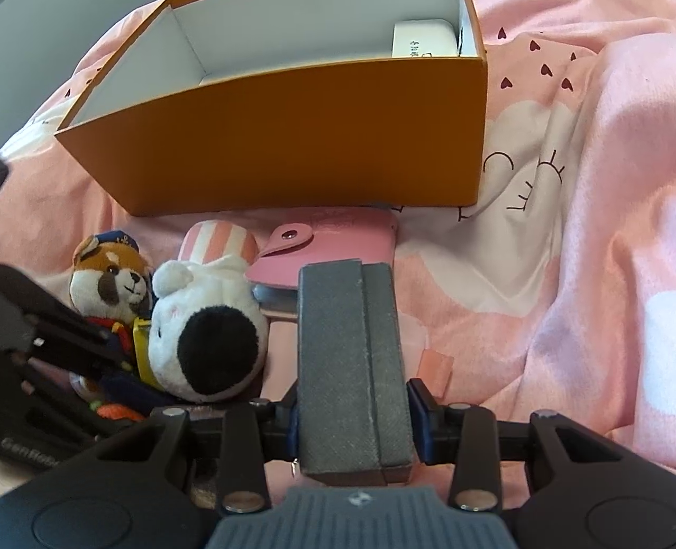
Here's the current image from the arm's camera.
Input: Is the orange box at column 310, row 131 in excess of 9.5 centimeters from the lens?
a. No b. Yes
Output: b
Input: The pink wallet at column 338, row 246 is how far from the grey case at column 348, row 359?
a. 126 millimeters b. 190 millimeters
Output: a
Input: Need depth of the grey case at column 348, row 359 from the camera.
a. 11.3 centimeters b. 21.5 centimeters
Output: a
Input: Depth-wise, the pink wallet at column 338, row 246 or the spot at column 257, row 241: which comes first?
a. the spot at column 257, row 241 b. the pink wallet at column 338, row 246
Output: b
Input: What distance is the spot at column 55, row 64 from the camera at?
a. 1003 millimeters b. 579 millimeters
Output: a
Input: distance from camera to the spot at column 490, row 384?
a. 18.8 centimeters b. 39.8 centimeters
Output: a
